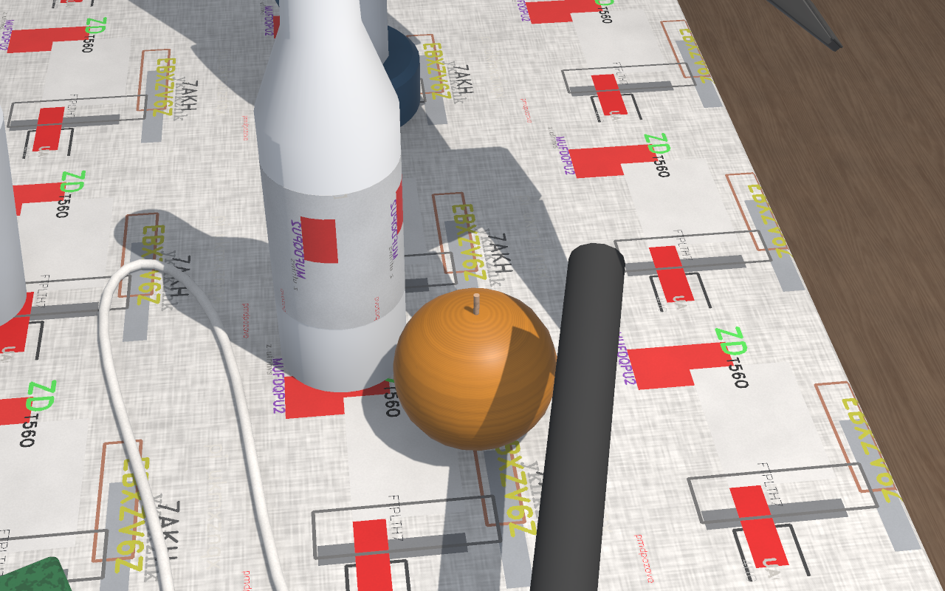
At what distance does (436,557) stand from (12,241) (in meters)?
0.256

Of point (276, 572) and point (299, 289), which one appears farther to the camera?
point (299, 289)

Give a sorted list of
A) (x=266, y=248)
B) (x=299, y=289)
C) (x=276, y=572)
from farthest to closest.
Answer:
(x=266, y=248), (x=299, y=289), (x=276, y=572)

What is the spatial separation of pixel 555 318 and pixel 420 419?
118 mm

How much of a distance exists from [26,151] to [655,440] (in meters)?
0.396

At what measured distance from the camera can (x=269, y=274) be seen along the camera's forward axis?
0.708 metres

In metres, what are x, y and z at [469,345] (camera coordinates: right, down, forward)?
(-0.001, 0.021, 0.579)

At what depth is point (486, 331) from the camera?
0.583m

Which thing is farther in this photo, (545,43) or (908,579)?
(545,43)

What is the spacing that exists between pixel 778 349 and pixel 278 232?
247 millimetres

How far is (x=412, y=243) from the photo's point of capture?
2.385ft

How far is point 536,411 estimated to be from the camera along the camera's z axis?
0.594m

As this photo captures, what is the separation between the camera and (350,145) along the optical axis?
1.824 ft

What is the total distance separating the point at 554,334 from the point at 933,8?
2.053m

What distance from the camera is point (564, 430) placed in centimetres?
48.3

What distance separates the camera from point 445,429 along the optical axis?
23.19 inches

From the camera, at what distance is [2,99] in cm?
82.2

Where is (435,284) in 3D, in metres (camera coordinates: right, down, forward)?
(-0.019, -0.006, 0.703)

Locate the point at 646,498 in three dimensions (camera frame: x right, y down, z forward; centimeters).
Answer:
(7.5, 8.7, 60.1)

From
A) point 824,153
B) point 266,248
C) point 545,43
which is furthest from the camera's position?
point 824,153

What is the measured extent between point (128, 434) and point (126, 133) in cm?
24.0

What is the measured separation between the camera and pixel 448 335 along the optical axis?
0.583m

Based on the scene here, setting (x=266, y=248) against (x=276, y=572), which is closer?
(x=276, y=572)
